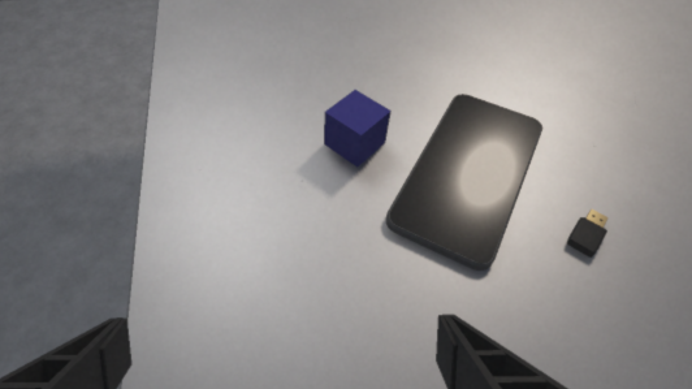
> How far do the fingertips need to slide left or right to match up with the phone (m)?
right: 0.119
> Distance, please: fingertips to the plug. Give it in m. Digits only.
0.263
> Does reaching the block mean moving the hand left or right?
right
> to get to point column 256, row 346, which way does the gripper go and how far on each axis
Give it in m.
left: 0.025; down: 0.080; forward: 0.122
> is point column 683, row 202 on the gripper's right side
Yes.
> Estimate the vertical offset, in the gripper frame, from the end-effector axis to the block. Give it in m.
up: 0.038
